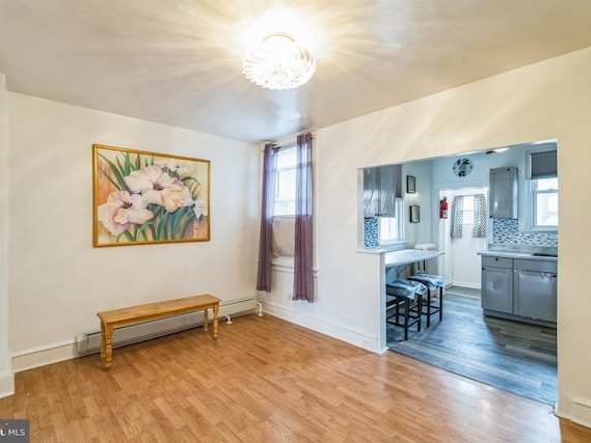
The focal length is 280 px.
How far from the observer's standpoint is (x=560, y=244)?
80.1 inches

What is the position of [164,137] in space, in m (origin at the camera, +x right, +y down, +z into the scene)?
(-1.60, -1.02, 3.39)

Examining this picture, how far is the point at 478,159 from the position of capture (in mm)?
5182

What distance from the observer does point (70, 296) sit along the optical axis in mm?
2770

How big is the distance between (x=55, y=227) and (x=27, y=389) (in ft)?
4.58

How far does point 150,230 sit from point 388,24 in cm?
305

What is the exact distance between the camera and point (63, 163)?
8.98 feet

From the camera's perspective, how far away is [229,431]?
1.84 metres

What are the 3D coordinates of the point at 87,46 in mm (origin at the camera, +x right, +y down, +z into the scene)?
(-1369, -1154, 1821)

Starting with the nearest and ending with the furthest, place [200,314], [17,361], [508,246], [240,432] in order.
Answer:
1. [240,432]
2. [17,361]
3. [200,314]
4. [508,246]

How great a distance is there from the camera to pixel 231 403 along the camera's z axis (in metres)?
2.13

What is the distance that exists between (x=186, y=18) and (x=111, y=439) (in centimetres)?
258

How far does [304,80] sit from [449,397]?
2598mm

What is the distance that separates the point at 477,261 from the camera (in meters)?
5.63

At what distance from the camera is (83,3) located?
1447 mm

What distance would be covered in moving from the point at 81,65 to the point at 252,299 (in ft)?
11.0

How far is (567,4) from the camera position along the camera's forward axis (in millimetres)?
1516

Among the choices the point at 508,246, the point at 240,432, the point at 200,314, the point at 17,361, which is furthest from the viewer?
the point at 508,246

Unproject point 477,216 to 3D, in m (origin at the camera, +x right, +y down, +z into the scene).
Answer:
(3.58, -0.10, 5.63)

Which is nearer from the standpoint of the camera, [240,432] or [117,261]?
[240,432]

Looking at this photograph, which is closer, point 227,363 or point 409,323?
point 227,363

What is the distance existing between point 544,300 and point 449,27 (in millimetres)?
3754

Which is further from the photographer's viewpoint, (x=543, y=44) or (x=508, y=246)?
(x=508, y=246)
